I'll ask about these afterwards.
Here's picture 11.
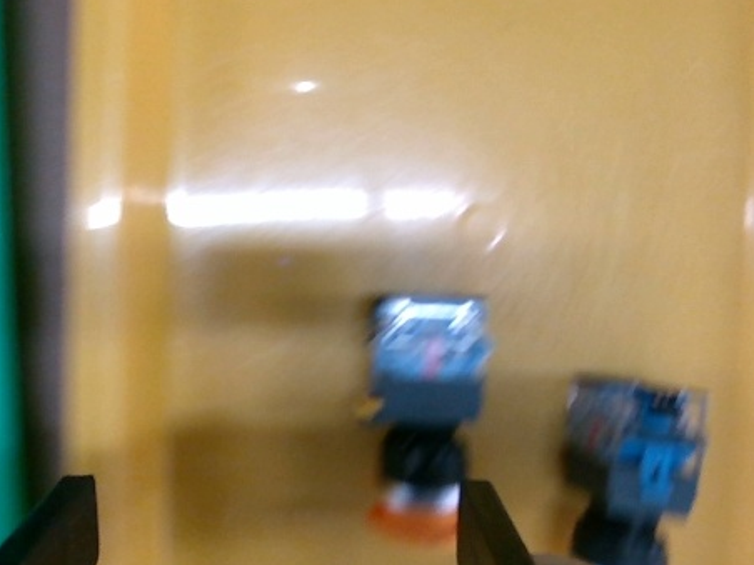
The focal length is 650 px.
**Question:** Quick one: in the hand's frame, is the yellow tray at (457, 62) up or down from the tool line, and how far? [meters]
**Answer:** That's 0.122 meters up, gripper frame.

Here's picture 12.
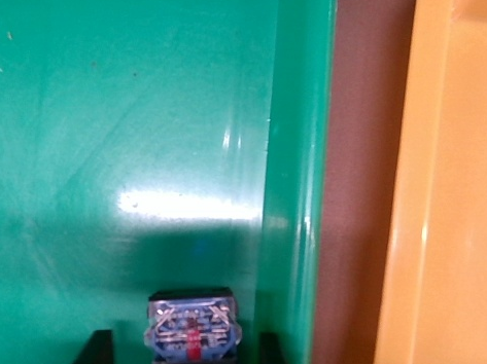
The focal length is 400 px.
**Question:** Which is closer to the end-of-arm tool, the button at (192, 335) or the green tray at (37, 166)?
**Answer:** That's the button.

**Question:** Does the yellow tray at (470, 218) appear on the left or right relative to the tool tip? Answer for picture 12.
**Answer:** right

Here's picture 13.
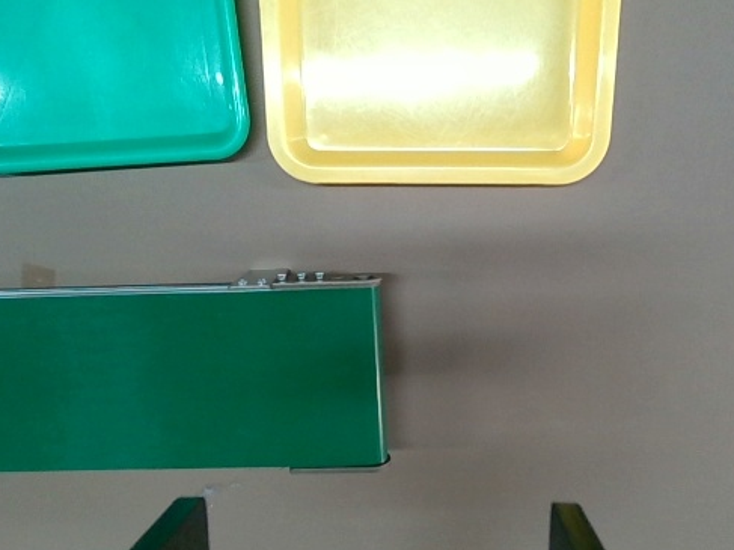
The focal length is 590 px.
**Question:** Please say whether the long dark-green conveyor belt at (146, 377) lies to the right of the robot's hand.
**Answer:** nope

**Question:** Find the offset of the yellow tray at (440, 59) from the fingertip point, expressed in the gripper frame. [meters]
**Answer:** 0.028 meters to the right, 0.217 meters up and 0.322 meters forward from the fingertips.

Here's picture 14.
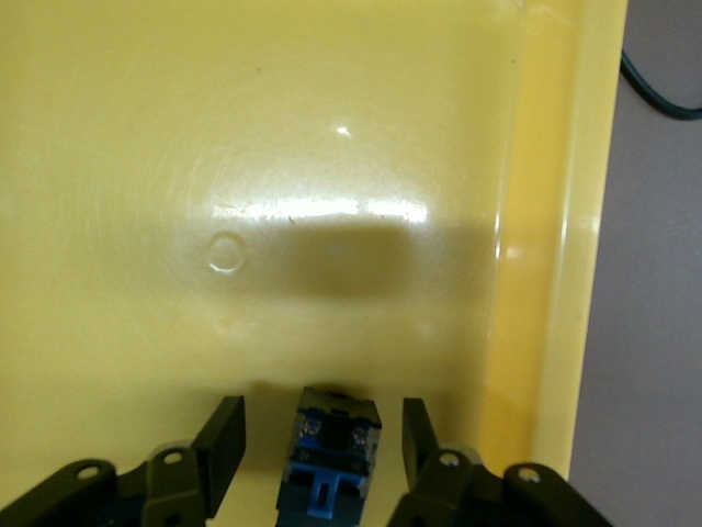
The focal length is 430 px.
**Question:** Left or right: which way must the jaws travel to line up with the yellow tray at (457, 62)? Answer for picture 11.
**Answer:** Going by the photo, right.

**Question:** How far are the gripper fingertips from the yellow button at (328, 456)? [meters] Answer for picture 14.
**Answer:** 0.023 meters, roughly.

